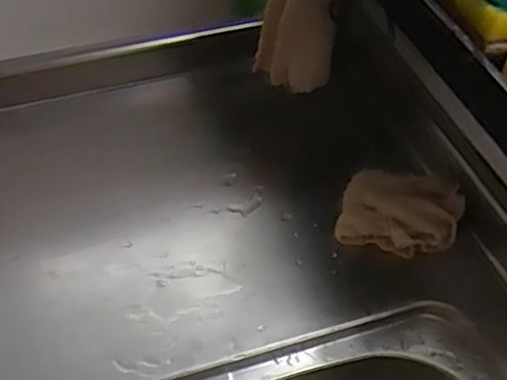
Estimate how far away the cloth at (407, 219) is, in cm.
62.6
